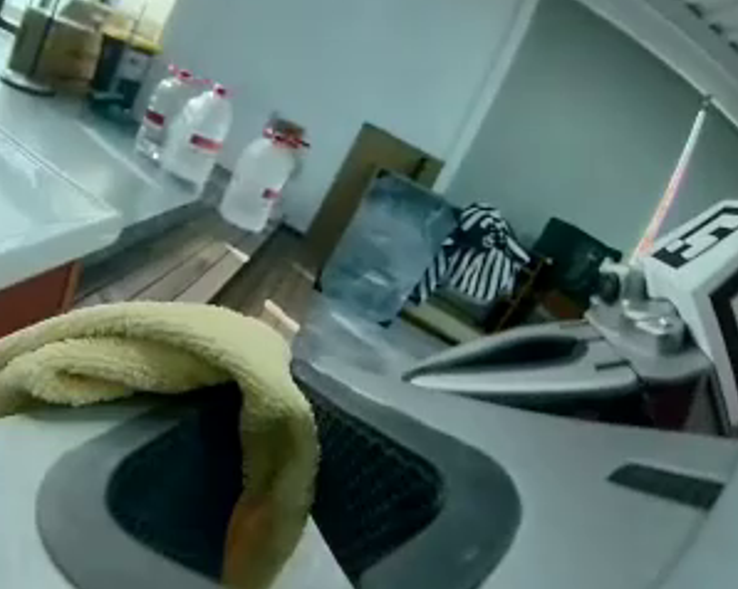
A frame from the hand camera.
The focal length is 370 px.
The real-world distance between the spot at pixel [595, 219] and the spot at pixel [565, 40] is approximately 4.2 feet.
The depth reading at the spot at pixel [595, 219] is 9.1 feet.
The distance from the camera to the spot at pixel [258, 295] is 5.4 feet.
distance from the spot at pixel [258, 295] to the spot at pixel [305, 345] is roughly 1.0 feet
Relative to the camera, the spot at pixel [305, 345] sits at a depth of 5.7 feet.
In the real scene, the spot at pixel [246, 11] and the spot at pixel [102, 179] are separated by 5.7 feet, point to point.
